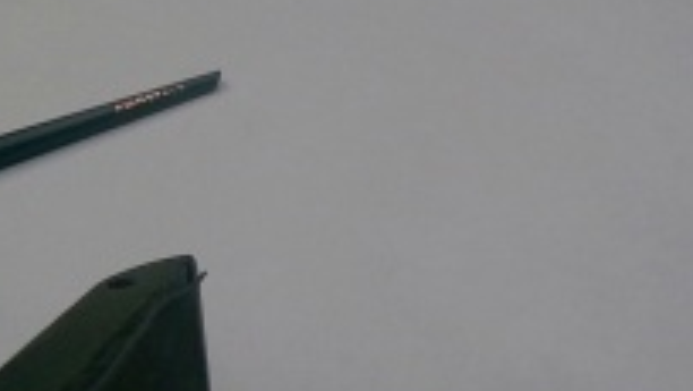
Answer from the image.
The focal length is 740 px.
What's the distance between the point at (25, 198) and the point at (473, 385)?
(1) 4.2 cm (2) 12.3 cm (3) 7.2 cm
2

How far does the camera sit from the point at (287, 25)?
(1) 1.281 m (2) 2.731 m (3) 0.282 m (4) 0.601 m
3

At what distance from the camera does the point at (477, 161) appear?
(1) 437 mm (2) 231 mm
2

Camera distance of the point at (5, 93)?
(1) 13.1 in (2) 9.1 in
2

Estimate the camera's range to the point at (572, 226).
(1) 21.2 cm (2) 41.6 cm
1

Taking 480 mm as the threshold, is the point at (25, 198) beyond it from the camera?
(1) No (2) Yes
1

